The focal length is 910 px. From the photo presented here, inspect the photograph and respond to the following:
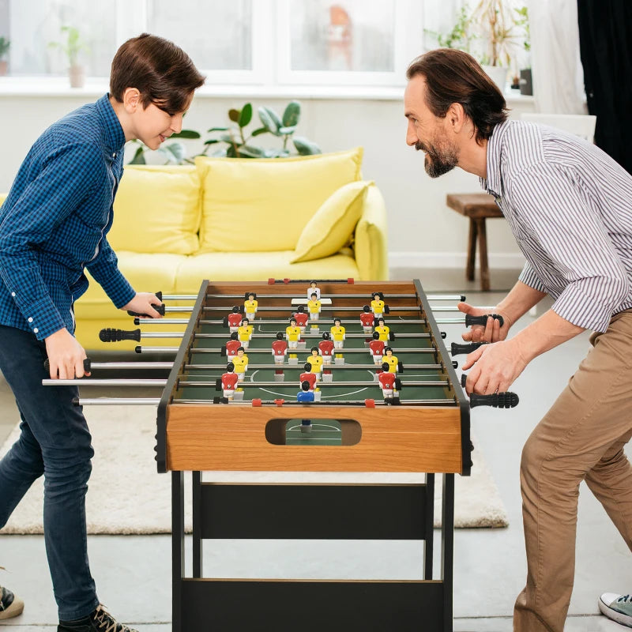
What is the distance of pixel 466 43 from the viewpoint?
238 inches

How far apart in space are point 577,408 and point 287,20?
15.9 feet

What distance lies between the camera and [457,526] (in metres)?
2.82

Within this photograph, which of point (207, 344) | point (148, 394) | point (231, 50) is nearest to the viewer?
point (207, 344)

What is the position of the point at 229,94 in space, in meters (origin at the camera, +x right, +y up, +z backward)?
(-0.57, 1.46, -5.97)

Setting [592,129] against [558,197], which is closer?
[558,197]

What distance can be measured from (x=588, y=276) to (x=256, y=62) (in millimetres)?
4858

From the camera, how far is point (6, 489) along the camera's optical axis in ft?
7.30

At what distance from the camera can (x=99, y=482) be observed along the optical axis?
309cm

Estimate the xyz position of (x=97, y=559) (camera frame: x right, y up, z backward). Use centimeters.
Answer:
(-64, -71, -265)

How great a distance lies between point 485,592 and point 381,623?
0.64 meters

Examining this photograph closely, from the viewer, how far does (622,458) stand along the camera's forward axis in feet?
7.20

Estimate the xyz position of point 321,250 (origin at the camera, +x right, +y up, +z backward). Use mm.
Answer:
(27, 296, -4113)

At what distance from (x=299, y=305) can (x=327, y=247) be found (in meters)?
1.77

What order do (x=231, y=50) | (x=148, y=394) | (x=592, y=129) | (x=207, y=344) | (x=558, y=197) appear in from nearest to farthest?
(x=558, y=197) < (x=207, y=344) < (x=148, y=394) < (x=592, y=129) < (x=231, y=50)

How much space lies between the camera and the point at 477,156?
1.98m

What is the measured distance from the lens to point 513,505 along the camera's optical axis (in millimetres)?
2965

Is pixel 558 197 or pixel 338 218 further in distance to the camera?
pixel 338 218

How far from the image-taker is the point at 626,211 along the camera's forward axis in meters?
1.90

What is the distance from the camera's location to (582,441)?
6.35ft

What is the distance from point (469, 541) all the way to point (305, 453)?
1.24 meters

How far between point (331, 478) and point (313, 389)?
1278mm

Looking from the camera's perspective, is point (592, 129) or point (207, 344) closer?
point (207, 344)
